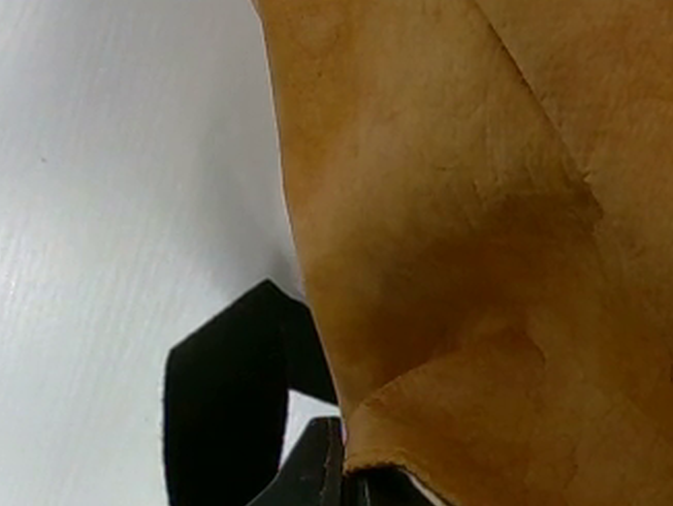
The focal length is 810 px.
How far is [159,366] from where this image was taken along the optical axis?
31.3 cm

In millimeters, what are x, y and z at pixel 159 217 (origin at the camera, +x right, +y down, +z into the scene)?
(-64, -12, 294)

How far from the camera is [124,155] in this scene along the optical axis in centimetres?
28.4

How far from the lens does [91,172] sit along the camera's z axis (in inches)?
11.12

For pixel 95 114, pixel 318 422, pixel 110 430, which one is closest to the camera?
pixel 318 422

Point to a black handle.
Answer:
(215, 403)

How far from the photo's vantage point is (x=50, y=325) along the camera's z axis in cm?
29.6

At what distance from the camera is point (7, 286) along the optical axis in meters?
0.288

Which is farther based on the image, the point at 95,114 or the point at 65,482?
the point at 65,482

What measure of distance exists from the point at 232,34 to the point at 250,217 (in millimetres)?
65

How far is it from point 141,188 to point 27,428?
0.345ft

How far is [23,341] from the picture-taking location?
0.970 feet

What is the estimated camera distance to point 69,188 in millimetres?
282

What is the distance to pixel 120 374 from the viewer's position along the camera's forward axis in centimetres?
31.0

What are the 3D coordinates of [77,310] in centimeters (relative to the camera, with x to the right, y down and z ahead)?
(-9.6, 2.2, 29.7)

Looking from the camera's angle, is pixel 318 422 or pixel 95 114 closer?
pixel 318 422

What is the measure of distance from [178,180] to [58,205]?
42 millimetres
